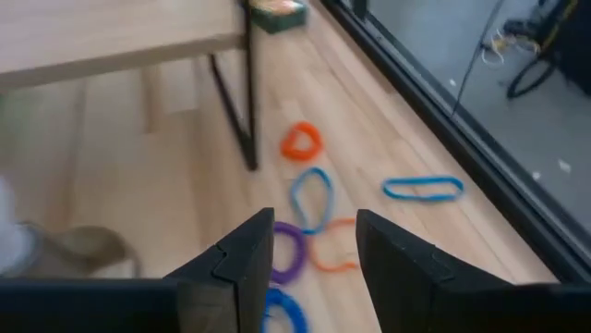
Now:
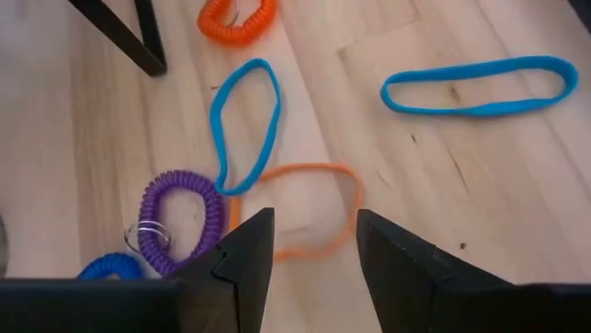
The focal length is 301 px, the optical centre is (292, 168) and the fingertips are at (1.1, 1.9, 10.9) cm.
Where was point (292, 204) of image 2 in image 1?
[343, 241]
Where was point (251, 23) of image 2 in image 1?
[308, 150]
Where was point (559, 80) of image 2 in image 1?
[457, 187]
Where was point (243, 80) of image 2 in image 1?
[307, 177]
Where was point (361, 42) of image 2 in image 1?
[367, 164]
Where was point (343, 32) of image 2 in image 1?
[357, 159]
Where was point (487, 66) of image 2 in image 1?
[426, 178]
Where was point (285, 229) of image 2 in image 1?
[340, 254]
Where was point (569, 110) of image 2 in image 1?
[464, 201]
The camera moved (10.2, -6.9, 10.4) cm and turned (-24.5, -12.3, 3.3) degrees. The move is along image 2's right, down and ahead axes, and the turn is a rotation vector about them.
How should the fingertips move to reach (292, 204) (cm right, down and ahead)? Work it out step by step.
In image 1: (343, 241)
Lens distortion: small
With the camera's turn undone = (343, 241) rotated by (24.5, 12.3, -3.3) degrees = (414, 105)
Shift in x = 414 − 292 = 122 px
Pixels from centre = 414 − 292 = 122 px
Depth = (focal length × move right − pixels from centre × move ahead) / shift = (301 × 10.2 − 122 × 10.4) / 122 = (3070.2 − 1268.8) / 122 = 1801.4 / 122 = 14.8 cm
Right of the camera = (x − centre x) × depth / focal length = (292 − 292) × 14.8 / 301 = 0.0 cm
Down from the camera = (y − centre y) × depth / focal length = (204 − 168) × 14.8 / 301 = 1.8 cm
From the fingertips = (right, down, depth) − fingertips = (0.0, 1.8, 14.8) − (1.1, 1.9, 10.9) = (-1.1, -0.1, 3.9) cm
Would the fingertips close on that exact spot? no
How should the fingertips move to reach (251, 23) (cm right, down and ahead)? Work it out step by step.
In image 1: (308, 150)
Lens distortion: small
With the camera's turn undone = (308, 150) rotated by (24.5, 12.3, -3.3) degrees = (377, 1)
Shift in x = 377 − 251 = 126 px
Pixels from centre = 377 − 292 = 85 px
Depth = (focal length × move right − pixels from centre × move ahead) / shift = (301 × 10.2 − 85 × 10.4) / 126 = (3070.2 − 884) / 126 = 2186.2 / 126 = 17.4 cm
Right of the camera = (x − centre x) × depth / focal length = (251 − 292) × 17.4 / 301 = -2.4 cm
Down from the camera = (y − centre y) × depth / focal length = (23 − 168) × 17.4 / 301 = -8.4 cm
From the fingertips = (right, down, depth) − fingertips = (-2.4, -8.4, 17.4) − (1.1, 1.9, 10.9) = (-3.5, -10.3, 6.5) cm
Would the fingertips close on that exact spot? no
